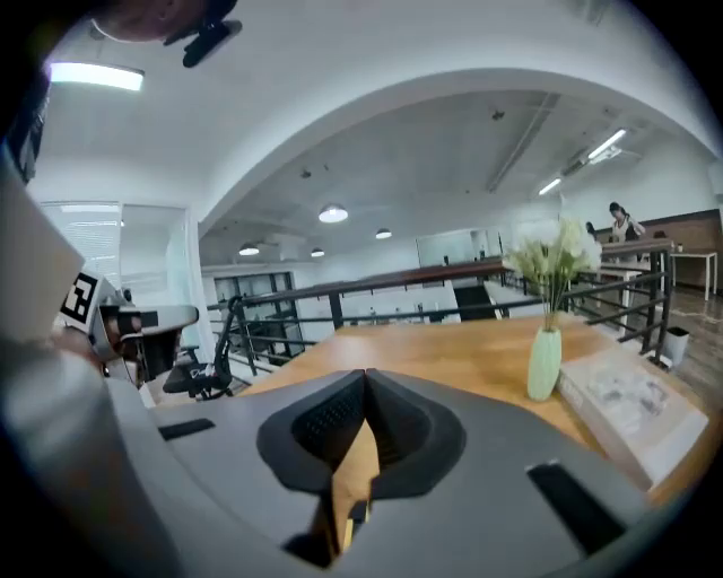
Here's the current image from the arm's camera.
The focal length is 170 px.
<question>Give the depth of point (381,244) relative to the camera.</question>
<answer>Point (381,244) sits about 711.3 centimeters away.</answer>
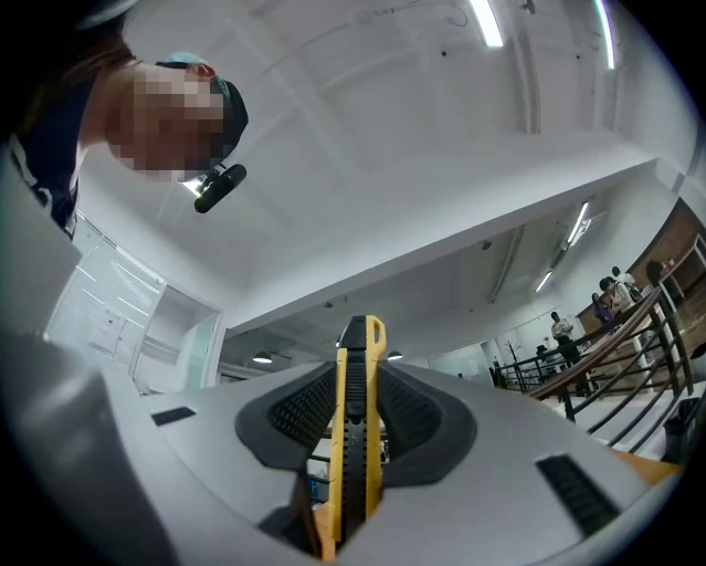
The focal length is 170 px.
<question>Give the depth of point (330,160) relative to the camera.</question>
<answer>Point (330,160) sits about 203.9 centimeters away.</answer>
